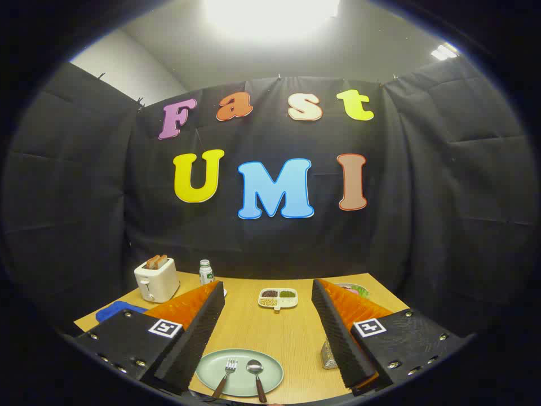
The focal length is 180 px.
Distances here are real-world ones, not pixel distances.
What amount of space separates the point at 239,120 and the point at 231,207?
57.1cm

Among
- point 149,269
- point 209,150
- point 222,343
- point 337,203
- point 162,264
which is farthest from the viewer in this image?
point 209,150

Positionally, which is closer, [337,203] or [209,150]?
[337,203]

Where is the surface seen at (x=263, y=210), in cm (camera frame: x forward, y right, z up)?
(91.8, -3.5, -4.3)

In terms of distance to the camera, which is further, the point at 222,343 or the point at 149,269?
the point at 149,269

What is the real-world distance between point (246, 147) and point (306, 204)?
467mm

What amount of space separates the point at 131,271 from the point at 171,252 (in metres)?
0.489

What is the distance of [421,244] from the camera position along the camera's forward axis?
2.388 ft

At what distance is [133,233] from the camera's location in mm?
1026

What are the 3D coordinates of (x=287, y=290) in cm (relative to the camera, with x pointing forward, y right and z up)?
(74.9, 7.8, -45.5)

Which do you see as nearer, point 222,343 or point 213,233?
point 222,343

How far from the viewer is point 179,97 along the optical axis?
3.427ft

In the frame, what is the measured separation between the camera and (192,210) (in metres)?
0.967

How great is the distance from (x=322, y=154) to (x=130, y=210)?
4.268 feet

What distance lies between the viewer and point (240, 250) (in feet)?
3.046

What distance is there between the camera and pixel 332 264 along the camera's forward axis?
0.875 m

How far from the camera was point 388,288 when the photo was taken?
2.713 feet

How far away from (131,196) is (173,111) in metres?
0.752

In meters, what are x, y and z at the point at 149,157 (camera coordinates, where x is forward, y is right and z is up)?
(1.027, -0.815, 0.364)

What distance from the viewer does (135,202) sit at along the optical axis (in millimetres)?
1025

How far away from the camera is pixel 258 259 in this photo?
3.010 ft

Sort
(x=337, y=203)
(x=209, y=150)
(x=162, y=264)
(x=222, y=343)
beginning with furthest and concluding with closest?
1. (x=209, y=150)
2. (x=337, y=203)
3. (x=162, y=264)
4. (x=222, y=343)

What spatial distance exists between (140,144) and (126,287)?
1219 millimetres
